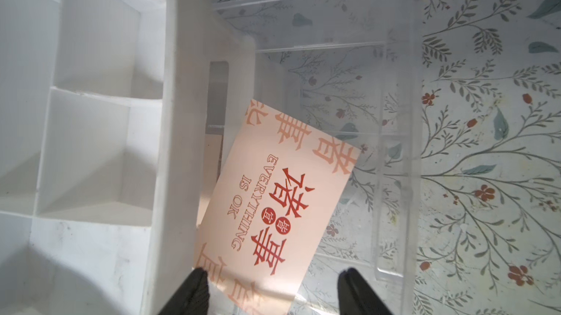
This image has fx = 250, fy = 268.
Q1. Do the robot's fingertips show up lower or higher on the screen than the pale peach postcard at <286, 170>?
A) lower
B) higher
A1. A)

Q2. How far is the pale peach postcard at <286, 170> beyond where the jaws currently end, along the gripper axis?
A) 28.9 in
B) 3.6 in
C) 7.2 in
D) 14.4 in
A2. B)

